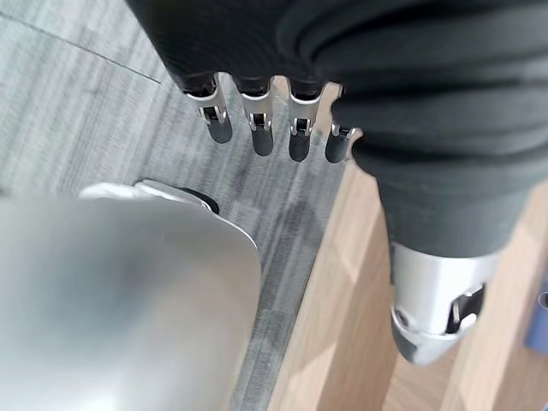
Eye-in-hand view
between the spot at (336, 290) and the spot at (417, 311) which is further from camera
That would be the spot at (336, 290).
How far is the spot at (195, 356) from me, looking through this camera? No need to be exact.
It's 5 in away.
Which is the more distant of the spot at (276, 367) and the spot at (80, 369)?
Probably the spot at (276, 367).
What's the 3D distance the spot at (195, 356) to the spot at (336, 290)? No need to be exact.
Close to 24 in.
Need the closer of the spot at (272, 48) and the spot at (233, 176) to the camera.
The spot at (272, 48), it seems.
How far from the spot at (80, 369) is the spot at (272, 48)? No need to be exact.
Straight line: 5 in.
